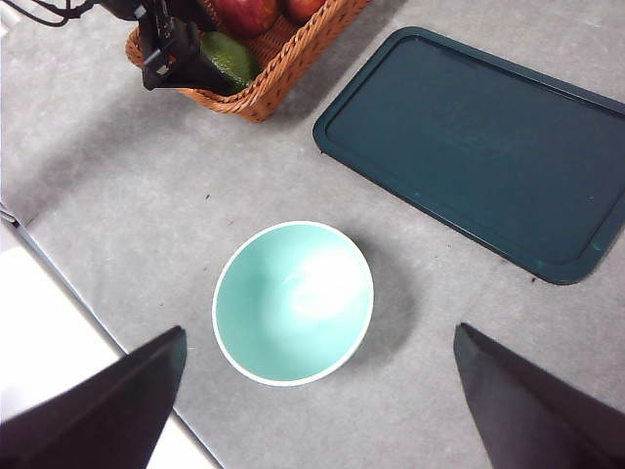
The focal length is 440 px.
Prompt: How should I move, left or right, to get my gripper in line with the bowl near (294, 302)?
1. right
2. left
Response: 2

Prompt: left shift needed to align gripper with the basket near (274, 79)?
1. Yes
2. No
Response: 1

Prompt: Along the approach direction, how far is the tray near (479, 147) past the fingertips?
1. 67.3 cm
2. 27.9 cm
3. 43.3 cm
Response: 2

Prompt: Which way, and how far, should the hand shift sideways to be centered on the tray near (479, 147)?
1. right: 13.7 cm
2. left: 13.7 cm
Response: 1

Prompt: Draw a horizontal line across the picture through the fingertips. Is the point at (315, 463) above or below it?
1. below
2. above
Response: 1

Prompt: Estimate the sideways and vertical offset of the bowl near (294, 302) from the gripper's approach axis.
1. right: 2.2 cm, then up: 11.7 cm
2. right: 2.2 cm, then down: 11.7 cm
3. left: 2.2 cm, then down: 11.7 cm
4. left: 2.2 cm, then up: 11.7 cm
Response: 3

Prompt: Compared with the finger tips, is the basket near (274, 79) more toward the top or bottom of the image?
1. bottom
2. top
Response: 2

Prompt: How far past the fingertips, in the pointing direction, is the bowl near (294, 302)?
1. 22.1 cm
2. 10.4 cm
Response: 1

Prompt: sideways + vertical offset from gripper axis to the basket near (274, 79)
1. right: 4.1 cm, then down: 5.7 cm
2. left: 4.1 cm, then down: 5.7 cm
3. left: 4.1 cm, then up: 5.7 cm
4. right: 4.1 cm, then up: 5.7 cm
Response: 3

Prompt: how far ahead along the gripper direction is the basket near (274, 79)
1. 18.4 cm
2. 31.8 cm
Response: 2

